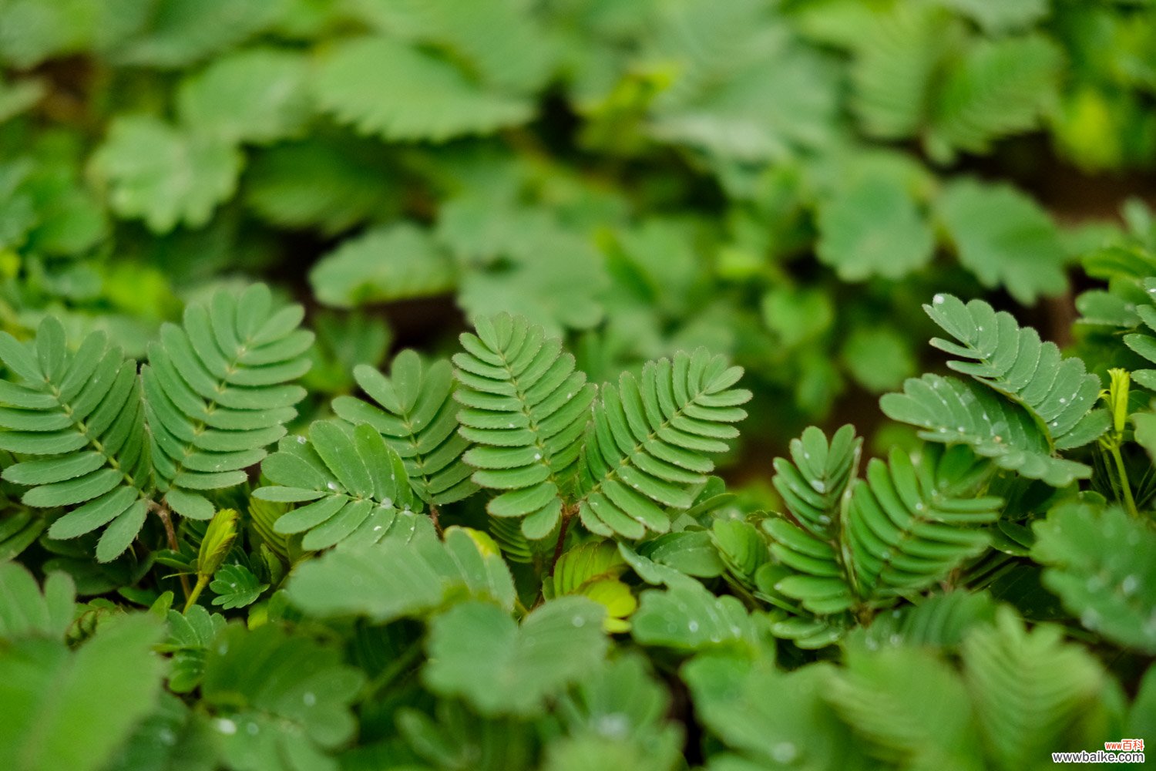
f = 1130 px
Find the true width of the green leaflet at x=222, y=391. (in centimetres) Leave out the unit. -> 2.2
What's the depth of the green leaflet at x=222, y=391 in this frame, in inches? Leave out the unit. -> 6.5
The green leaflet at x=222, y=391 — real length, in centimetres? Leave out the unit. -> 3.5
